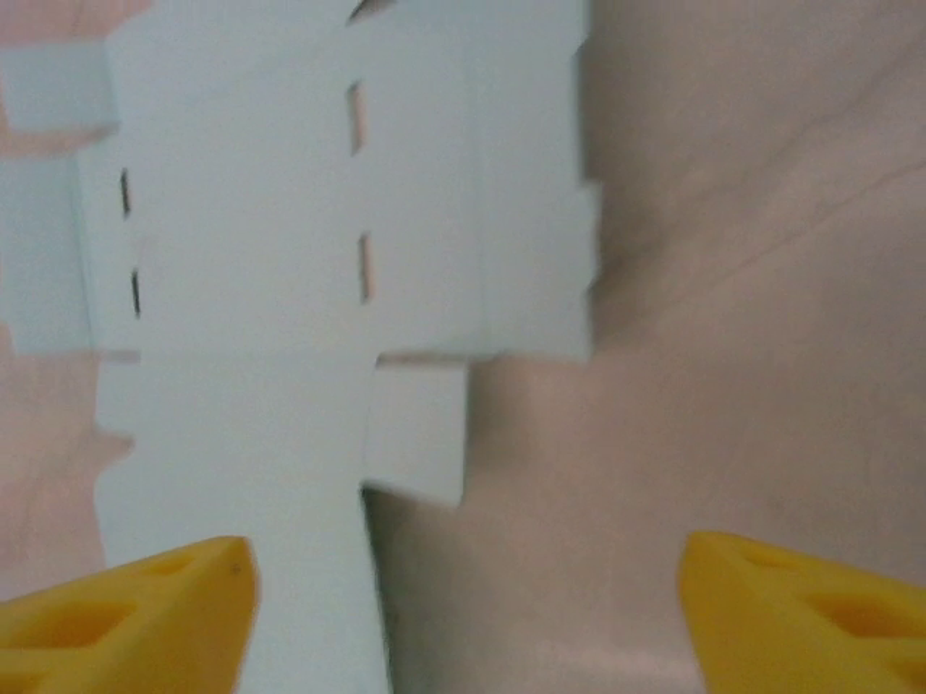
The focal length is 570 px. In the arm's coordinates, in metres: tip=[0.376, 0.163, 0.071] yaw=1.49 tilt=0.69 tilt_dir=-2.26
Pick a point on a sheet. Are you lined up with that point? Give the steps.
Sheet: at (275, 260)
Where the gripper would land, going straight down: (595, 474)
Offset right in the picture ≈ -0.117 m
Offset up in the picture ≈ 0.058 m
Picture right, in the arm's axes = (cos(yaw), sin(yaw)) = (cos(1.49), sin(1.49)) = (0.081, 0.997)
Picture up, in the arm's axes = (-sin(yaw), cos(yaw)) = (-0.997, 0.081)
Move = offset right × picture right + offset up × picture up = -0.117 × (0.081, 0.997) + 0.058 × (-0.997, 0.081) = (-0.067, -0.112) m
Goal = tip + move = (0.376, 0.163) + (-0.067, -0.112) = (0.309, 0.051) m
Distance to move = √((-0.067)² + (-0.112)²) = 0.131 m
Lined up (within 0.02 m)? 0.131 ≥ 0.02, so no
